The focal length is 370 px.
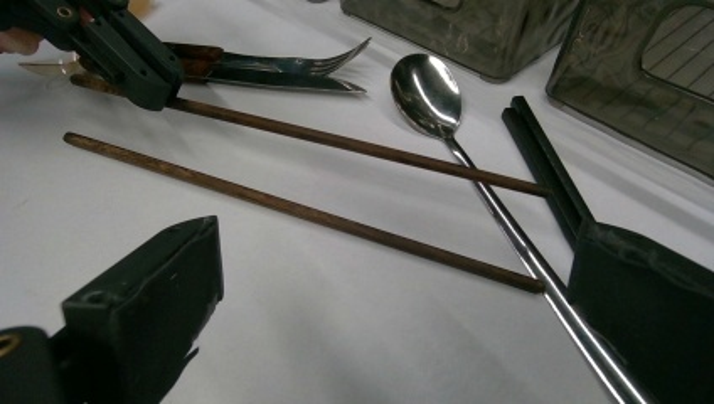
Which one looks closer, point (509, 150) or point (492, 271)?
point (492, 271)

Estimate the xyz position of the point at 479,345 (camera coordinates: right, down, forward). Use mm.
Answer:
(41, 48, 122)

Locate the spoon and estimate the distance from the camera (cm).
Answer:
[430,93], 18.9 cm

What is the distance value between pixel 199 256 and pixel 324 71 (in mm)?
182

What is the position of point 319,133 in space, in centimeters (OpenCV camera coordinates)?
(-1.9, -3.5, 18.7)

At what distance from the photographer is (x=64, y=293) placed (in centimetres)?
14.9

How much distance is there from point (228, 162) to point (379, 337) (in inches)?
4.63

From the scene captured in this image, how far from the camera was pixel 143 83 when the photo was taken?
16.9cm

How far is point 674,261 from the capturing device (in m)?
0.064

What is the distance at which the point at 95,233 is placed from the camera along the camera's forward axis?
0.549 ft

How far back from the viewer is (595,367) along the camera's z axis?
11.5 cm

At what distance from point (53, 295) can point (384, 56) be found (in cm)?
21.4

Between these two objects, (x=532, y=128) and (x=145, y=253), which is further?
(x=532, y=128)

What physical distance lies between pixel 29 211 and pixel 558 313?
0.788ft

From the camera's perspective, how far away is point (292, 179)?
0.581 feet

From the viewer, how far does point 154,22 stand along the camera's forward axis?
0.302 metres

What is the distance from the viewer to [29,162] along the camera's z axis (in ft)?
0.667
